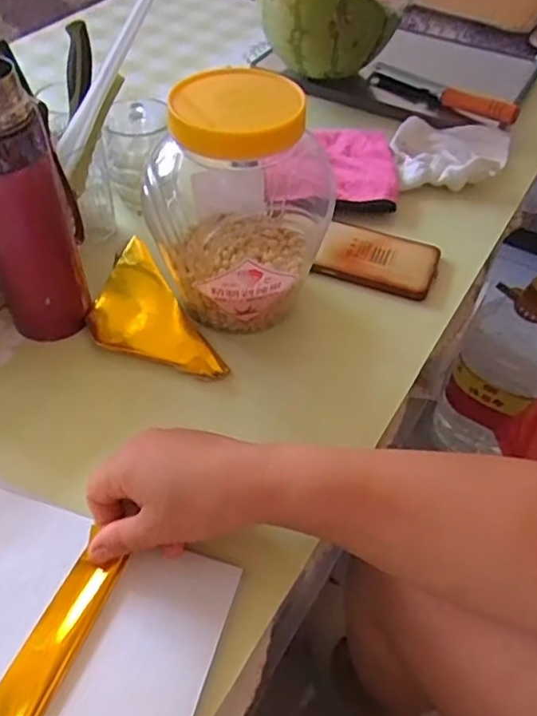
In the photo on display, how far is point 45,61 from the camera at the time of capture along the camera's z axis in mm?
838

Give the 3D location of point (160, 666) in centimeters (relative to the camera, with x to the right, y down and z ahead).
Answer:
(-6.1, 17.4, 34.2)

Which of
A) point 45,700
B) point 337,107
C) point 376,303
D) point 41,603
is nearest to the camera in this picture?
point 45,700

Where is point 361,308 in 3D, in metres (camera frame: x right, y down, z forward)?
(0.085, -0.045, 0.550)

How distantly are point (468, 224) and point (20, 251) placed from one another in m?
0.44

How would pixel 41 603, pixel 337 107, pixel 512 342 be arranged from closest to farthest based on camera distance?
pixel 41 603 → pixel 337 107 → pixel 512 342

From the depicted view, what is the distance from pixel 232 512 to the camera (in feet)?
1.12

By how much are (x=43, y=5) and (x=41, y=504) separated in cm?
136.1

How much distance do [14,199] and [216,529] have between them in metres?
0.26

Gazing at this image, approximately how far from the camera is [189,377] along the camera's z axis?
1.600 ft

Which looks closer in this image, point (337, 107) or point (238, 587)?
point (238, 587)

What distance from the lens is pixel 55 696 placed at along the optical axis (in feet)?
1.08

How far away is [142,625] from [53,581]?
0.222ft

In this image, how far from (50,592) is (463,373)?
2.279 ft

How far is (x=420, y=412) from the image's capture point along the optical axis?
2.965 ft

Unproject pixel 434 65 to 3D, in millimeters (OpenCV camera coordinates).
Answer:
(234, -412, 854)

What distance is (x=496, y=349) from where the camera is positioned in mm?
905

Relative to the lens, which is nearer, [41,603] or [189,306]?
[41,603]

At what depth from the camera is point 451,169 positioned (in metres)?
0.66

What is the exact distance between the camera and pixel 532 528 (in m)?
0.34

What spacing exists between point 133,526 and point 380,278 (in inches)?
12.84

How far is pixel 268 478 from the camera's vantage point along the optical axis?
0.34 meters

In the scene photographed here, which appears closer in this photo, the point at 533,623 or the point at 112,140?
the point at 533,623
